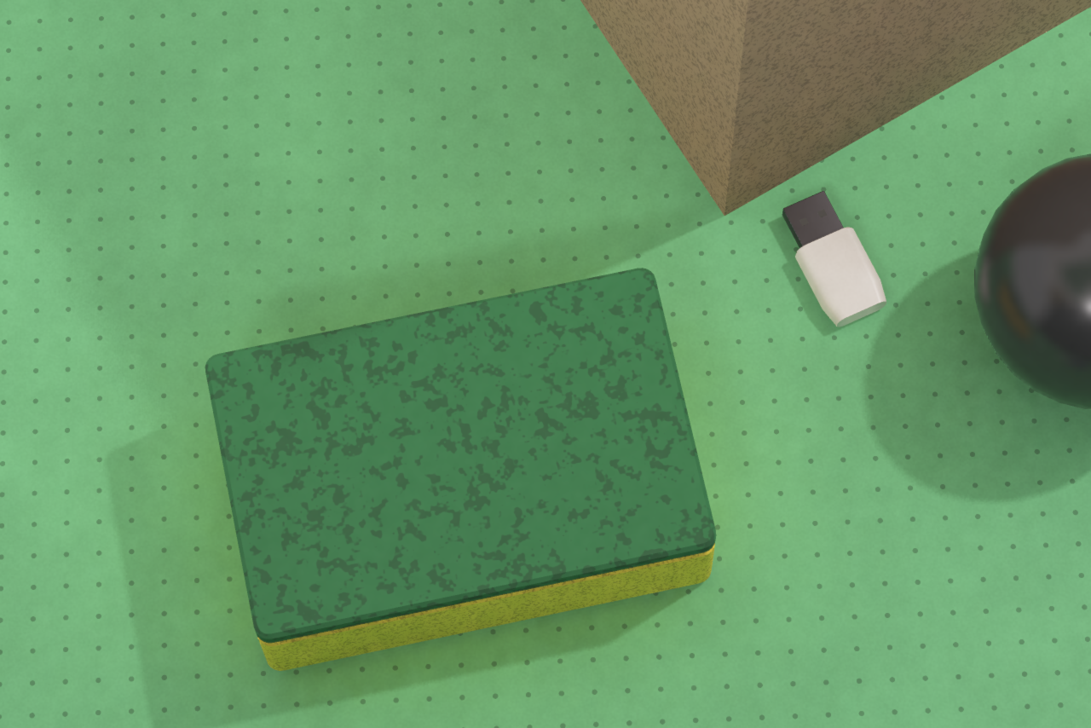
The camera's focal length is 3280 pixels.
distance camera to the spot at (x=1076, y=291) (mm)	786
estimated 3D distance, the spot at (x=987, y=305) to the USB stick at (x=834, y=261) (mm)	52
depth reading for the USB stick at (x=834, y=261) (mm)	844
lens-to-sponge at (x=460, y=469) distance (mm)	798
